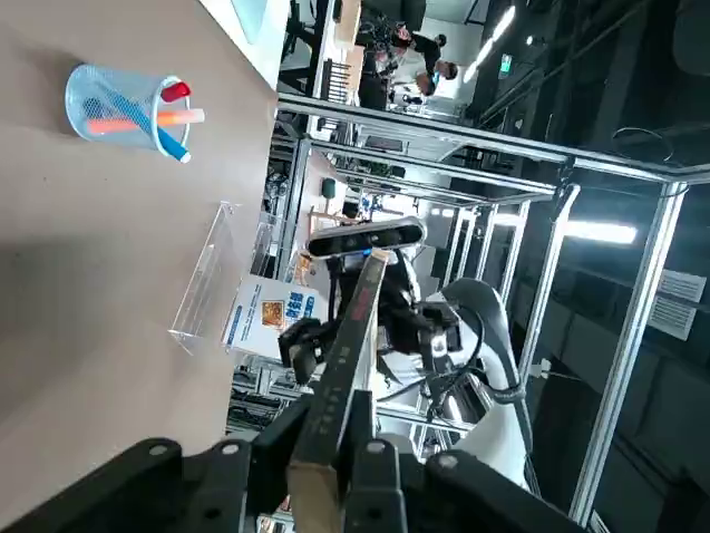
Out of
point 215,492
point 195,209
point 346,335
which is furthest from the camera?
point 195,209

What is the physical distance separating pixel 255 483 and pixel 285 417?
41mm

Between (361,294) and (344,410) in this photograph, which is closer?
(344,410)

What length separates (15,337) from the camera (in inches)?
17.65

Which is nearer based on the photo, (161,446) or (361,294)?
(161,446)

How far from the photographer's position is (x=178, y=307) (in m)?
0.858

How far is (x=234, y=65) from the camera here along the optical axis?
2.995 ft

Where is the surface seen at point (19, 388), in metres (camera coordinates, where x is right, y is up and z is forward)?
(-0.366, -0.133, 0.467)

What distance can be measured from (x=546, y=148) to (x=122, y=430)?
116.3cm

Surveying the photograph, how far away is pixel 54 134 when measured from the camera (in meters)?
0.453

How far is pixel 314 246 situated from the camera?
0.415m

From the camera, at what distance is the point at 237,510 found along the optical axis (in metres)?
0.078

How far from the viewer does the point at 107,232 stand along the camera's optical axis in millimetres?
576

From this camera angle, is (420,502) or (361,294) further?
(361,294)

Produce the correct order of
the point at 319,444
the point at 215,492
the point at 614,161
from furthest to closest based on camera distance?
the point at 614,161, the point at 319,444, the point at 215,492

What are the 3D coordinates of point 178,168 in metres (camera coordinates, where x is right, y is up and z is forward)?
(-0.304, 0.168, 0.746)

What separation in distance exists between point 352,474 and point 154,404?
85.2cm

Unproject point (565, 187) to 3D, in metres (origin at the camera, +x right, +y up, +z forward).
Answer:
(0.586, 0.218, 1.198)

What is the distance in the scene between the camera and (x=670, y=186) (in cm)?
117.5

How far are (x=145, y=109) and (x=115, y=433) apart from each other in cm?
52.3

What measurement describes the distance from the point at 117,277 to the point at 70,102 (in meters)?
0.249

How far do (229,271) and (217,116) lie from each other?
1.353 ft

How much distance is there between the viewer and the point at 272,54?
3.787 ft
